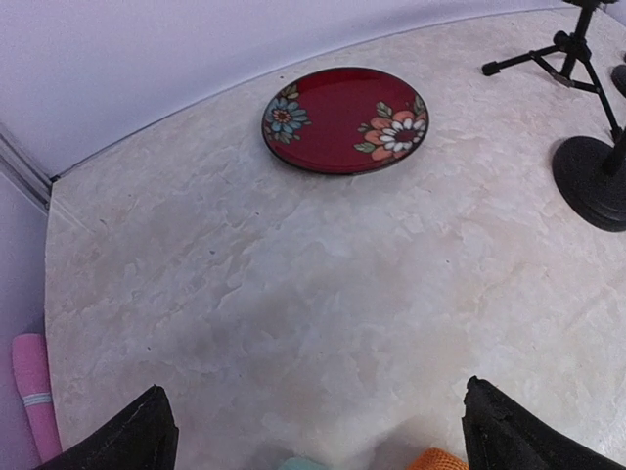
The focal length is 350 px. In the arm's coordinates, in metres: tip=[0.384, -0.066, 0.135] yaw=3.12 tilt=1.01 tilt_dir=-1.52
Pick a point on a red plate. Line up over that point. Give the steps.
Red plate: pixel (346, 119)
Where the gripper would land: (343, 417)
Gap right in the picture ~ 0.020 m
Gap up in the picture ~ 0.260 m
Picture right, in the arm's axes = (cos(yaw), sin(yaw)) = (cos(3.12), sin(3.12)) = (-1.000, 0.022)
Picture up, in the arm's axes = (-sin(yaw), cos(yaw)) = (-0.022, -1.000)
Move = gap right * picture right + gap up * picture up = 0.020 * (-1.000, 0.022) + 0.260 * (-0.022, -1.000) = (-0.026, -0.260) m
Target = tip + move = (0.384, -0.066) + (-0.026, -0.260) = (0.358, -0.326) m
Length of the move = sqrt((-0.026)**2 + (-0.260)**2) = 0.261 m
Lined up before moving (within 0.02 m)? 0.261 >= 0.02, so no
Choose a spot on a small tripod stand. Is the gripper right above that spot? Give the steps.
Small tripod stand: pixel (572, 44)
Where the gripper would land: (343, 417)
Gap right in the picture ~ 0.297 m
Gap up in the picture ~ 0.317 m
Picture right, in the arm's axes = (cos(yaw), sin(yaw)) = (cos(3.12), sin(3.12)) = (-1.000, 0.022)
Picture up, in the arm's axes = (-sin(yaw), cos(yaw)) = (-0.022, -1.000)
Move = gap right * picture right + gap up * picture up = 0.297 * (-1.000, 0.022) + 0.317 * (-0.022, -1.000) = (-0.304, -0.310) m
Target = tip + move = (0.384, -0.066) + (-0.304, -0.310) = (0.080, -0.376) m
Length of the move = sqrt((-0.304)**2 + (-0.310)**2) = 0.434 m
Lined up (within 0.02 m)? 0.434 >= 0.02, so no
